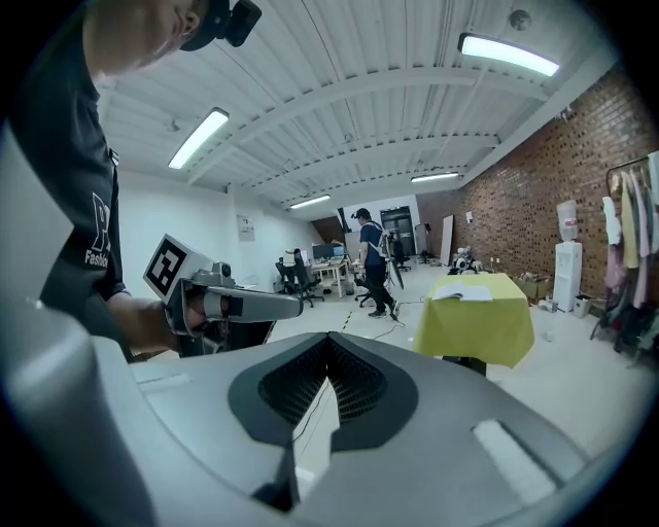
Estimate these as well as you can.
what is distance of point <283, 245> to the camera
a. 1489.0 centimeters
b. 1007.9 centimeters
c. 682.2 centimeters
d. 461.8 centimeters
d. 461.8 centimeters
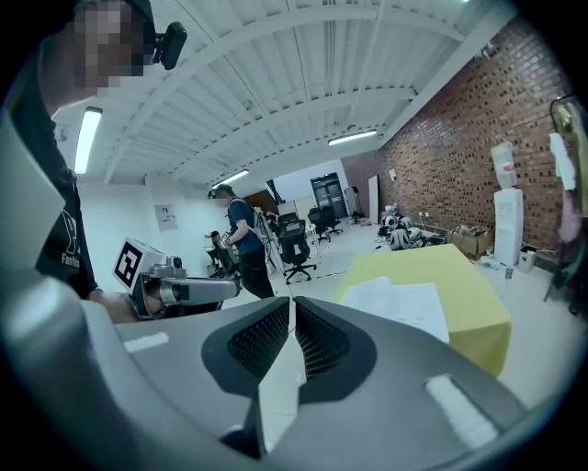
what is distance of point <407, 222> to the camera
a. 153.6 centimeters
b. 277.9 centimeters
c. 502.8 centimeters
b. 277.9 centimeters
